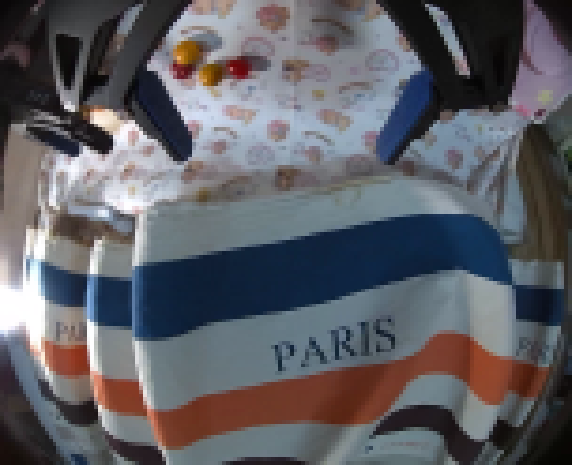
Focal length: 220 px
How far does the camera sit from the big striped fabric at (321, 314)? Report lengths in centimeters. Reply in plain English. It's roughly 19.0 cm from the lens.
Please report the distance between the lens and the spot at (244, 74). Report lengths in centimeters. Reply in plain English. The camera is 18.9 cm from the spot at (244, 74).
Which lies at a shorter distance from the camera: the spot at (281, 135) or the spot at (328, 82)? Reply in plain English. the spot at (328, 82)
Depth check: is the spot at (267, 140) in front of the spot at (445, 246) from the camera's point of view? no
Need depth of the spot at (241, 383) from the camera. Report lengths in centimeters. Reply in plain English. 17.2 cm, roughly.
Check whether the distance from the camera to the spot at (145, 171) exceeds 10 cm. yes
